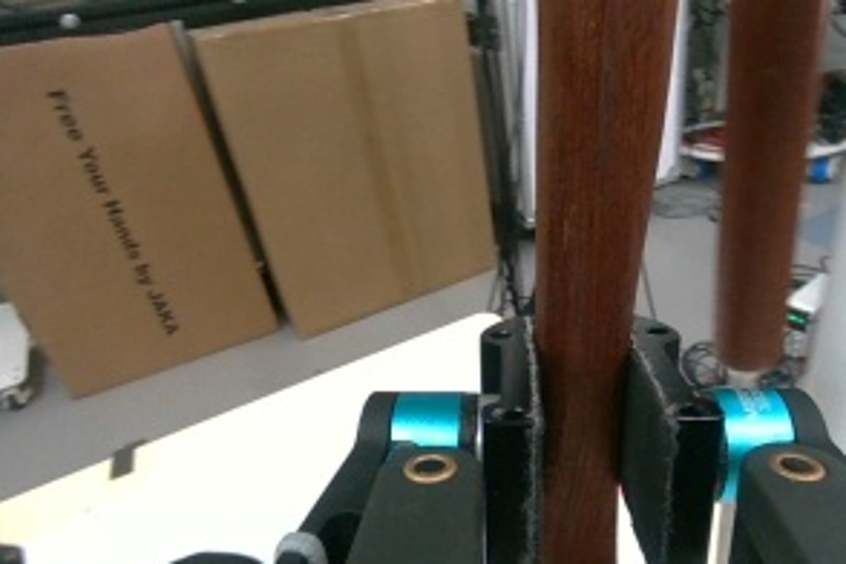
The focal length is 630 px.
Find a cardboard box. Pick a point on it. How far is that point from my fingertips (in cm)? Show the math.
Where the fingertips would meet: pixel (559, 380), depth ≈ 11.2 cm
Cardboard box: pixel (53, 128), depth ≈ 151.3 cm
Ahead = object depth − fingertip depth = 151.3 − 11.2 = 140.1 cm
Right of the fingertips ≈ -112.3 cm
Down from the fingertips ≈ -53.3 cm
Distance = √(ahead² + right² + down²) = √(140.1² + (-112.3)² + (-53.3)²) = 187.3 cm
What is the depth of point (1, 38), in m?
1.591
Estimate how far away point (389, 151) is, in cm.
188.0
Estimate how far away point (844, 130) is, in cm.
268.2
